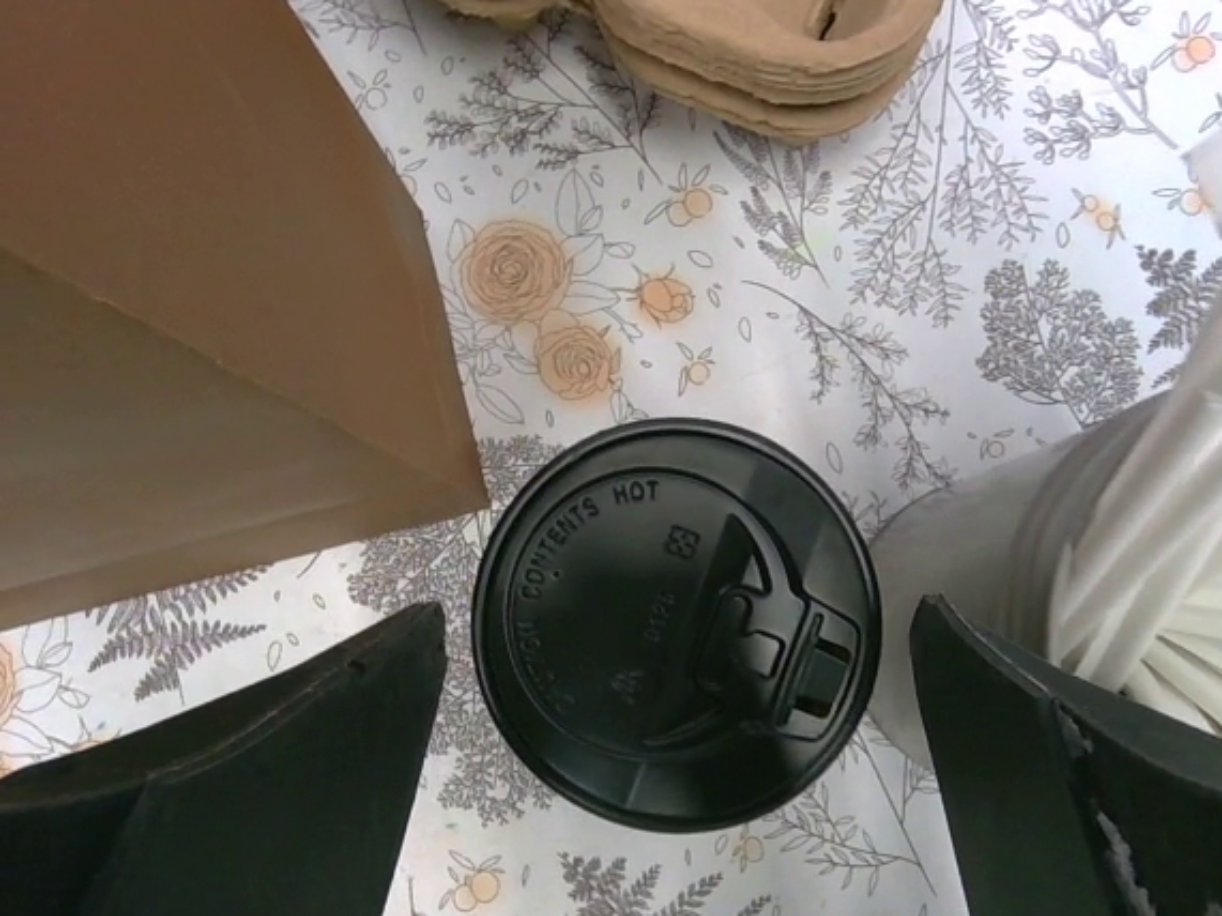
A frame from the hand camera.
- width of the takeout coffee in scene: 8.5cm
- depth of the takeout coffee: 17.4cm
